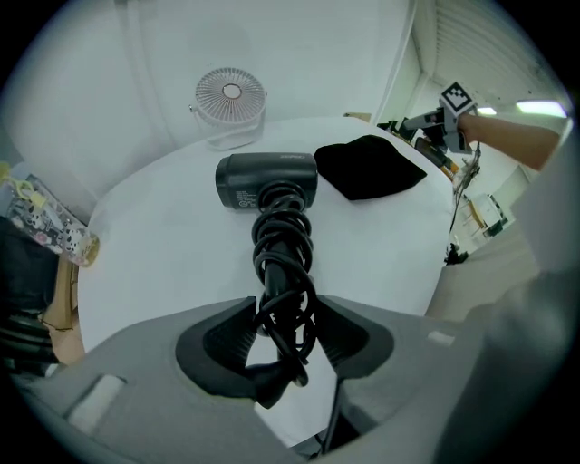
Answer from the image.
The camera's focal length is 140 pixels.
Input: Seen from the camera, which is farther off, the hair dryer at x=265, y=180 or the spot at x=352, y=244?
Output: The spot at x=352, y=244.
